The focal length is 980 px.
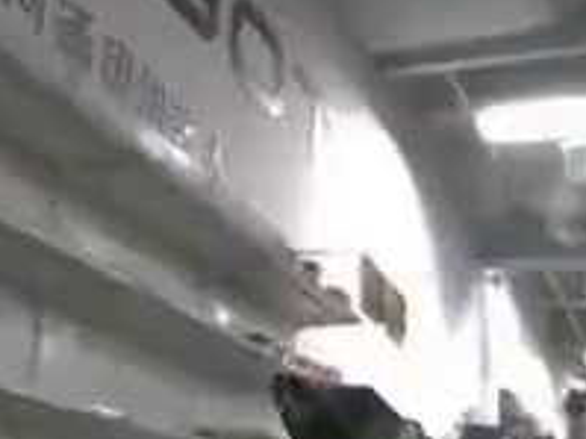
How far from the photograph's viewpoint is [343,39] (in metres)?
5.712

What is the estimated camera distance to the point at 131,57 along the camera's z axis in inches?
125.78

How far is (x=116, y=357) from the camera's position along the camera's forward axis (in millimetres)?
2856

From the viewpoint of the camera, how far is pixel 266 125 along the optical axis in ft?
14.497

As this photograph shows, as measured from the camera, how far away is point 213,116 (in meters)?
3.832

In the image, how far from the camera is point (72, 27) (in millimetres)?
2799

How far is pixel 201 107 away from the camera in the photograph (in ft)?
12.271

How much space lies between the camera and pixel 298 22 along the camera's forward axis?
4958mm
